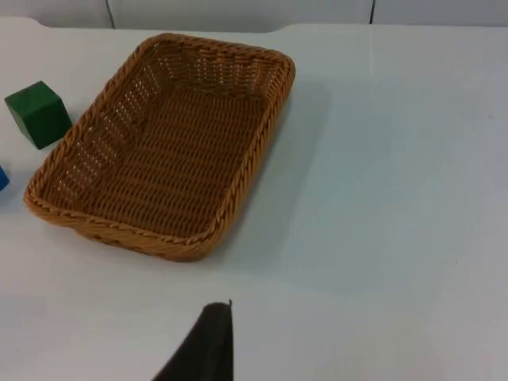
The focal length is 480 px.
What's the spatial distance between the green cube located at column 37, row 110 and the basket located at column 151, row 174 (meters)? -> 0.147m.
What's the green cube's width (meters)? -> 0.054m.
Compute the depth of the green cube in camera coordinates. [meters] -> 0.541m.
